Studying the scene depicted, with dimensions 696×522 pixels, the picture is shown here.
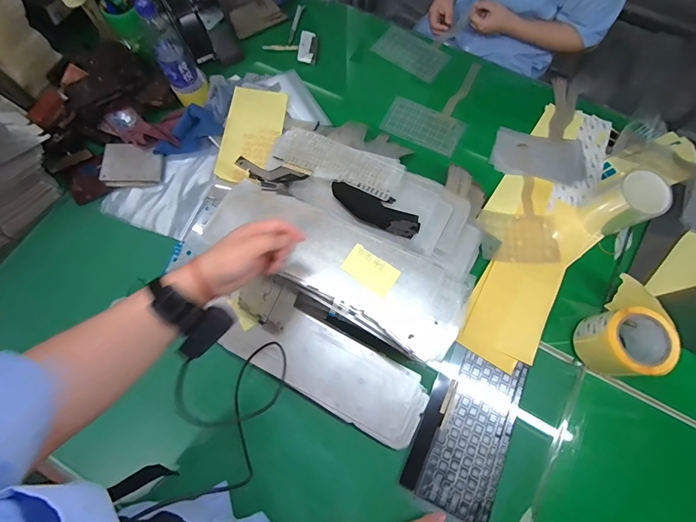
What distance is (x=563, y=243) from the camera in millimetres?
730

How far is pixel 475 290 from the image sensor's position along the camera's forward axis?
69.6cm

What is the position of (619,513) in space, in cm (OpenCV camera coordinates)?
(65.0, 60.6, 83.0)

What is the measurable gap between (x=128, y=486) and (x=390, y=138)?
78.0cm

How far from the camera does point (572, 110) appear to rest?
2.721 feet

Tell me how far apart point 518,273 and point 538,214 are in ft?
0.48

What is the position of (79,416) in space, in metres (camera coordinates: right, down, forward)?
(-0.282, 0.164, 0.365)

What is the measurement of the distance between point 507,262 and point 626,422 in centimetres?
60.5

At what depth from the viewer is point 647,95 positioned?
1.74m

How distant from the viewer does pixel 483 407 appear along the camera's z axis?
63.5cm

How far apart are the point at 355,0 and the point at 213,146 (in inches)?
62.36

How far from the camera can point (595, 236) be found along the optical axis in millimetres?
736

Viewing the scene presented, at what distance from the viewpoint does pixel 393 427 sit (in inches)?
23.65

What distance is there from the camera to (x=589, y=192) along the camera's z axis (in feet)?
2.48

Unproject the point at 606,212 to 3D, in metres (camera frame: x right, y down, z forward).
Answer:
(0.524, -0.099, 0.703)

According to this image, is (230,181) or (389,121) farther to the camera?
(389,121)

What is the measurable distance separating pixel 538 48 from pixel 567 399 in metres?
1.00

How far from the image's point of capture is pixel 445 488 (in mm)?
596

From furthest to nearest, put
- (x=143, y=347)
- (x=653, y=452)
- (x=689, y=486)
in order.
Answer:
(x=653, y=452)
(x=689, y=486)
(x=143, y=347)

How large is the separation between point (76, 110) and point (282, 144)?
1.508ft

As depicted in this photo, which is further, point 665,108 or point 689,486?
point 665,108

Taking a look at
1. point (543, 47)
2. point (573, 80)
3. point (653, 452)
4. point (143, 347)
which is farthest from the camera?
point (573, 80)

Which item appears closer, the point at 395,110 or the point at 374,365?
the point at 374,365
